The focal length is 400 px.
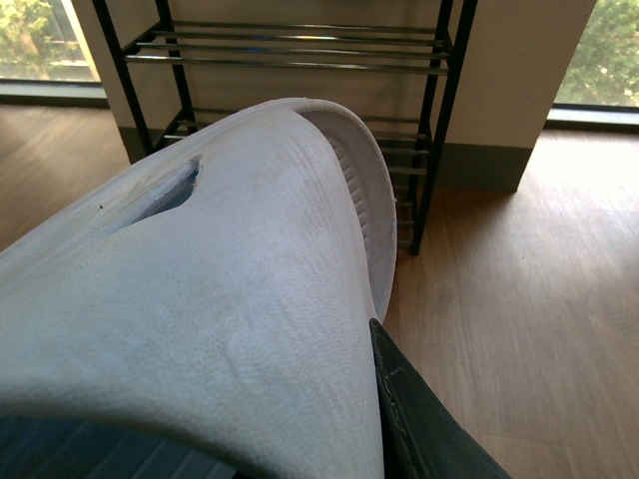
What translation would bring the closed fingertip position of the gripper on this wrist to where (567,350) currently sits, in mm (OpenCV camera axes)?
(376, 142, 509)

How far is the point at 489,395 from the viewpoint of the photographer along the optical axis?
560 millimetres

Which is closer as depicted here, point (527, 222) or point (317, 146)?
point (317, 146)

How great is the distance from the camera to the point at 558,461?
0.50 m

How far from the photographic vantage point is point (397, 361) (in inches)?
2.90

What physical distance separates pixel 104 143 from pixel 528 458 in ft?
3.73

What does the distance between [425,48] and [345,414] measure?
693mm

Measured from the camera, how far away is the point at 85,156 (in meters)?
1.01

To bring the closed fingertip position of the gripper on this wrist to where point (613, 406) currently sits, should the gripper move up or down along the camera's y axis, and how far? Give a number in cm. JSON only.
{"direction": "down", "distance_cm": 20.4}

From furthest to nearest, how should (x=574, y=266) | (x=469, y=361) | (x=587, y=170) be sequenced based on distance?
(x=587, y=170), (x=574, y=266), (x=469, y=361)

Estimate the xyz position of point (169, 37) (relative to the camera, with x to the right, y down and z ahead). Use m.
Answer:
(-0.253, -0.350, 0.665)

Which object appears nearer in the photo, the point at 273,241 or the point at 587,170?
the point at 273,241

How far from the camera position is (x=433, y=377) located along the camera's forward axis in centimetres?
57.7

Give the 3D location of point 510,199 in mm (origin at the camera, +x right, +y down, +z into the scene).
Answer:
(422, -100, 874)

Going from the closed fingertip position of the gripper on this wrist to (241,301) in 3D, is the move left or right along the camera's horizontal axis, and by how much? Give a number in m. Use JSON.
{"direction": "left", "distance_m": 0.019}

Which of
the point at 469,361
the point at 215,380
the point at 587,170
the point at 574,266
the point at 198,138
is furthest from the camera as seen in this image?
the point at 587,170

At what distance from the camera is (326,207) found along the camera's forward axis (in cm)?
8.2

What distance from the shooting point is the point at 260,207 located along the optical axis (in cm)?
6.9

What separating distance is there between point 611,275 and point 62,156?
1256 millimetres

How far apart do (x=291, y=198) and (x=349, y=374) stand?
0.03 metres

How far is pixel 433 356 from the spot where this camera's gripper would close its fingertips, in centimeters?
54.9

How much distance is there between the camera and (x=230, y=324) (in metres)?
0.06

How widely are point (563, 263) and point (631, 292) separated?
0.370ft

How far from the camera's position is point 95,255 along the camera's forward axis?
6.2 centimetres

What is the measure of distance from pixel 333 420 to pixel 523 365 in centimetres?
63.1

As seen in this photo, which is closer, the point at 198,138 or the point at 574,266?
the point at 198,138

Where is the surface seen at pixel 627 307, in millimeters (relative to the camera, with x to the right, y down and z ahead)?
(521, 108, 666)
